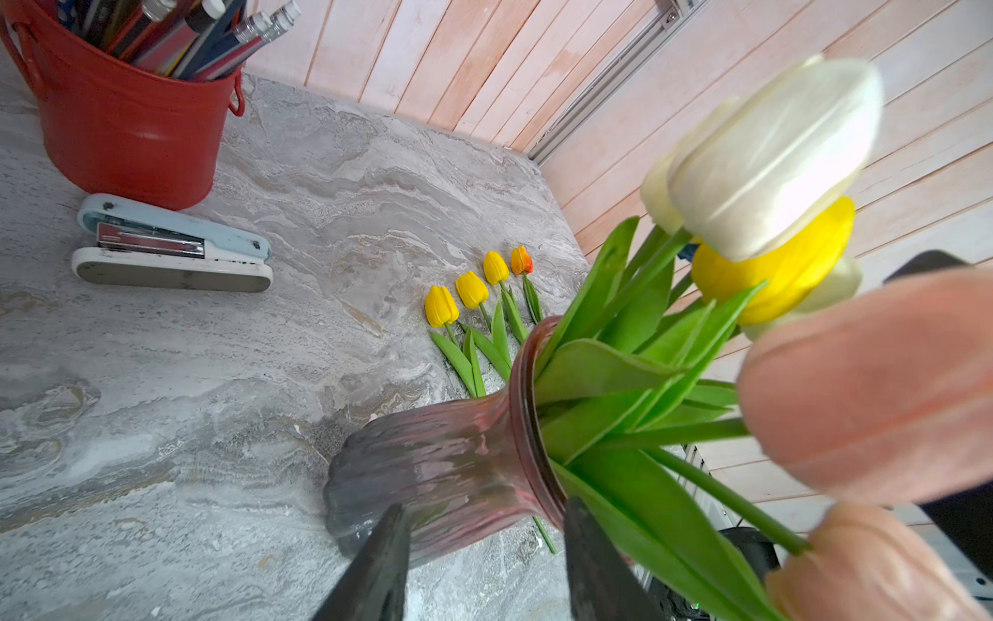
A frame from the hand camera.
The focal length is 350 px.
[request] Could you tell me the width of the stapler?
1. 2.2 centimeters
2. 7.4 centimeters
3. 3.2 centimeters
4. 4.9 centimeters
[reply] 4. 4.9 centimeters
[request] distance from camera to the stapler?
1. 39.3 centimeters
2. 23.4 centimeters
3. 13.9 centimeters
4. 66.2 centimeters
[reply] 2. 23.4 centimeters
